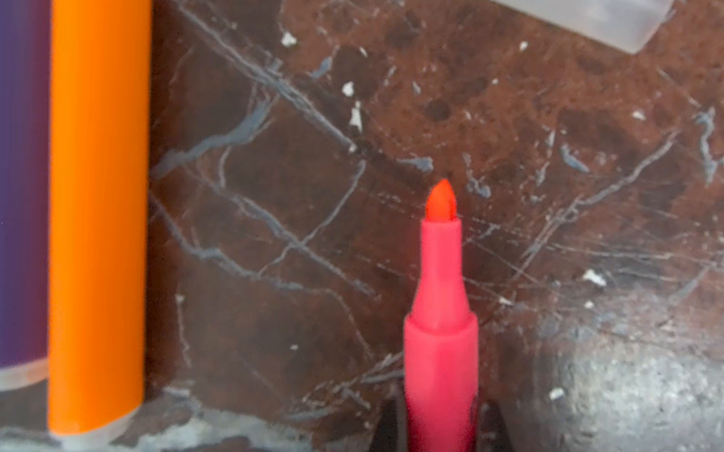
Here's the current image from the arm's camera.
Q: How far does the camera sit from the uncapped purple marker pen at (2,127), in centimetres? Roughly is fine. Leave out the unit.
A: 9
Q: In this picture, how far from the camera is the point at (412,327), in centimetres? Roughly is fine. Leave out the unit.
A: 9
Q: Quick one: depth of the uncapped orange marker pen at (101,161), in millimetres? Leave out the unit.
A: 94
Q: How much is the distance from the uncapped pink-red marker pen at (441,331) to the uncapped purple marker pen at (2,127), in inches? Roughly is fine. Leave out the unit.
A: 4
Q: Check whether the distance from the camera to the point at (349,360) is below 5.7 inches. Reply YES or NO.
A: YES
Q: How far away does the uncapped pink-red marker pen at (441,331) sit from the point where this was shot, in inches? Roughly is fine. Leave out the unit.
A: 3
